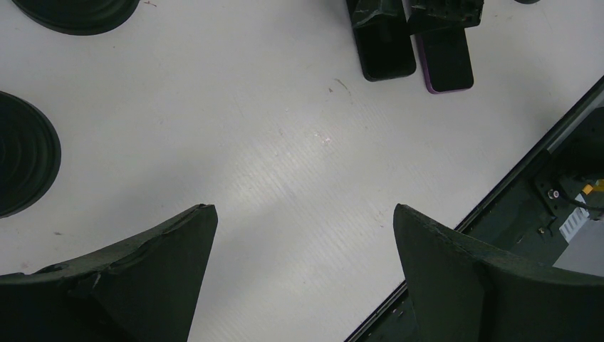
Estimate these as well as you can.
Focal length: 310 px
how far is the round-based black stand at <30, 146> in front of gripper along the direction its pointing Answer: Approximately 10.6 centimeters
how far is the phone at <443, 50> in front of gripper along the direction its pointing Answer: Approximately 29.6 centimeters
Which way is the round-based black stand at <30, 146>, left or right of the gripper jaws? Answer: Left
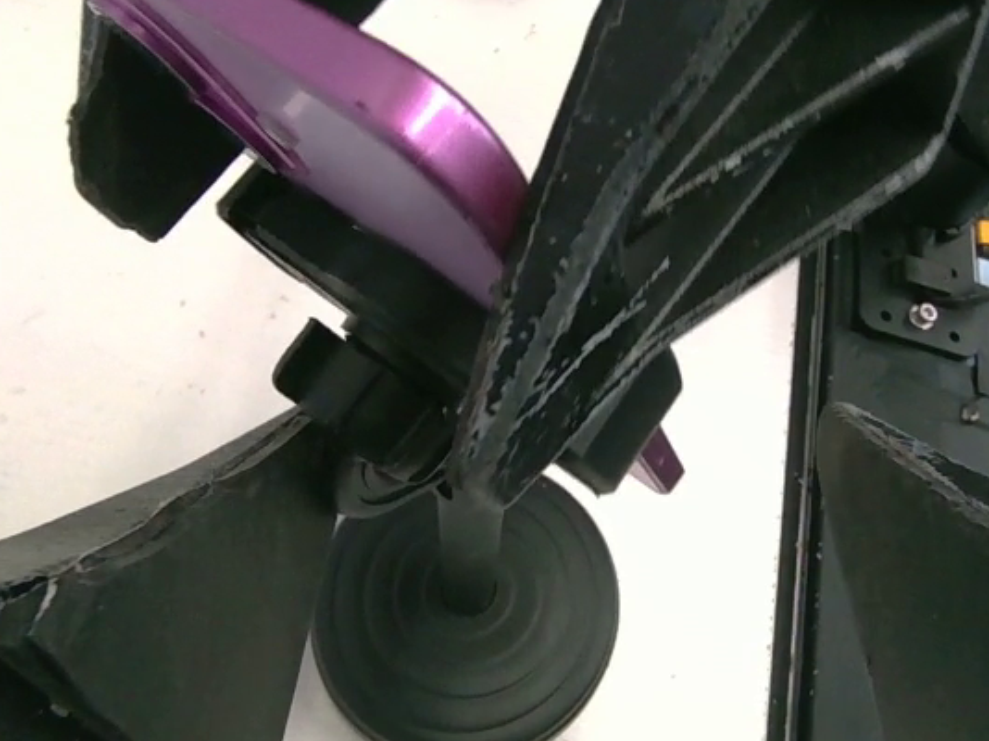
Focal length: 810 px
Which way is the purple-cased phone, left or right of the gripper jaws? Answer: Left
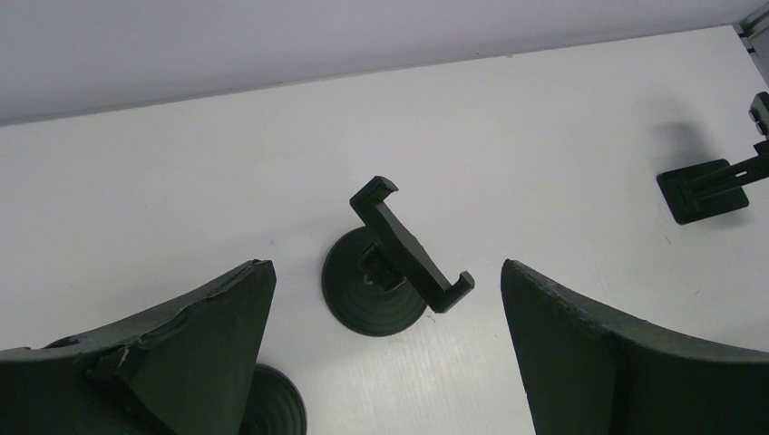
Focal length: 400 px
Which way is the round-based black stand at <374, 312>, left or right of the gripper jaws? Answer: Left
